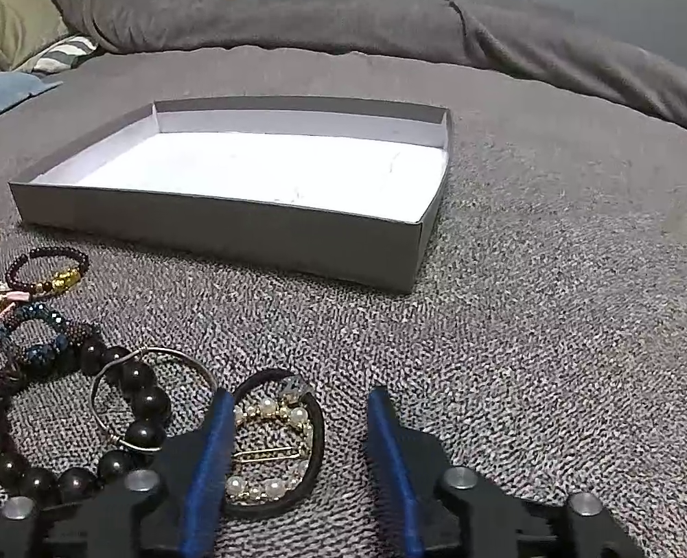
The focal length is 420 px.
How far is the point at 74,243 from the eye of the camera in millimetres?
234

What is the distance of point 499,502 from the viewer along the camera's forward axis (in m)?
0.068

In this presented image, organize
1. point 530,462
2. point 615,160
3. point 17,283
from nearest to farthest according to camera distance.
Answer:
point 530,462, point 17,283, point 615,160

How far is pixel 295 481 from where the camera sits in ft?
0.380

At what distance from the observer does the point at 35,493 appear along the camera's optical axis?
9.3 cm

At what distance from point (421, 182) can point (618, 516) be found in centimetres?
23.0

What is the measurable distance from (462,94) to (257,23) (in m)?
0.493

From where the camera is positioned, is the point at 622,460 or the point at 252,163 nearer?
the point at 622,460

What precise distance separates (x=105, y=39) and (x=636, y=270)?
119.9 cm

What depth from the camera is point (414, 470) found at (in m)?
0.081

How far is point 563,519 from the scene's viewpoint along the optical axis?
2.52 inches

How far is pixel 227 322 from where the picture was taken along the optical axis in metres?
0.175

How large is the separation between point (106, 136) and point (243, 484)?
34.6 centimetres

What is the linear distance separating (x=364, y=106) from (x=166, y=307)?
236 millimetres

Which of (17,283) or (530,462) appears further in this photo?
(17,283)

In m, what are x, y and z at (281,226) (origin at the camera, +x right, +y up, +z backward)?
(-0.028, 0.024, -0.187)

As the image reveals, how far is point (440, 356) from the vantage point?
0.521 feet

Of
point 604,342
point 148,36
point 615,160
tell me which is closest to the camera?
point 604,342

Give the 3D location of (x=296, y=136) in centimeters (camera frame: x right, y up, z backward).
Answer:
(-3.9, 12.5, -35.5)

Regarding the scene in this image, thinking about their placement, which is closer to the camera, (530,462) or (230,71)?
(530,462)

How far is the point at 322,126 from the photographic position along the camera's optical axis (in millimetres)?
347

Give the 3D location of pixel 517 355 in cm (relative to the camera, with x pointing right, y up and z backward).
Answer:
(7.0, -3.0, -15.8)

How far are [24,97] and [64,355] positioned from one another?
0.825 meters
